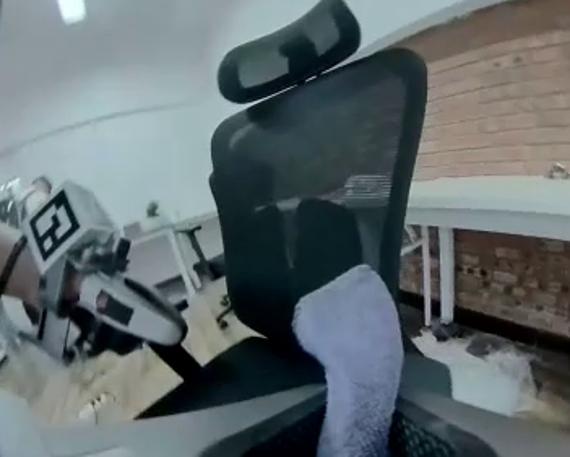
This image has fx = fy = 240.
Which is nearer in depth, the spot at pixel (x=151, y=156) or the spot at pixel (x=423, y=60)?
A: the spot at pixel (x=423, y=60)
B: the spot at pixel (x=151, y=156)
A
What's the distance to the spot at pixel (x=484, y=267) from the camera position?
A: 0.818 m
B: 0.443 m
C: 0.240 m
A
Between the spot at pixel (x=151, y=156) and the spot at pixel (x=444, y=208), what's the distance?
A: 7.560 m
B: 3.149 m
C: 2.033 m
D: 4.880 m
B
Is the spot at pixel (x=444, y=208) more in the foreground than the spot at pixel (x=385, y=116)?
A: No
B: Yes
A
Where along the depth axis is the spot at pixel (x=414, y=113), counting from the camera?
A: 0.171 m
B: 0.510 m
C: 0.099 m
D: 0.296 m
D
